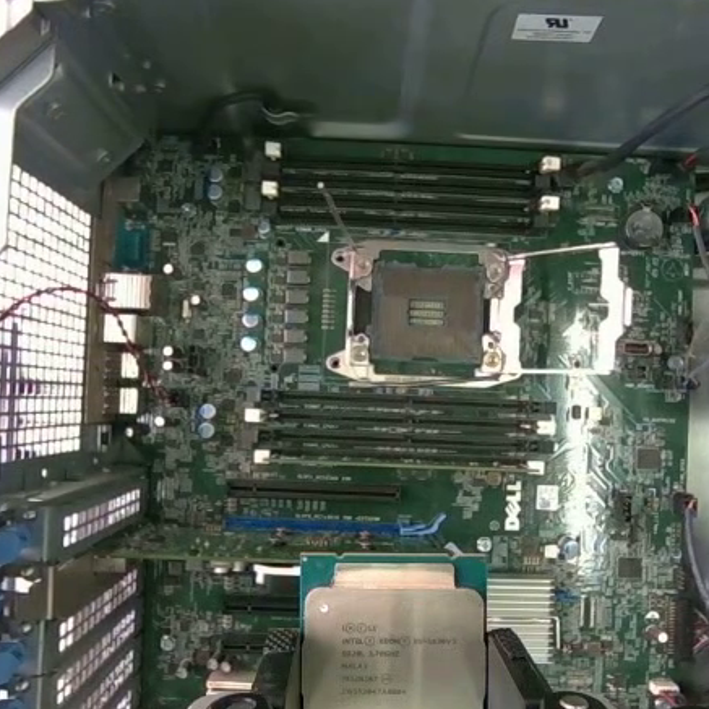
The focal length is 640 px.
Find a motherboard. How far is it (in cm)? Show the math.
Location: (416, 349)
Edge pixels: (130, 427), (686, 433)
Size in pixels = sqrt((686 - 130)^2 + (433 - 427)^2) = 556 px
True size: about 29.6 cm
Distance = focal length * true size / size in pixels = 640 * 29.6 / 556 = 34.1 cm
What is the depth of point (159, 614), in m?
0.337
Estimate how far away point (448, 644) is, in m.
0.144
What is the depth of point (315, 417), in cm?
33.7
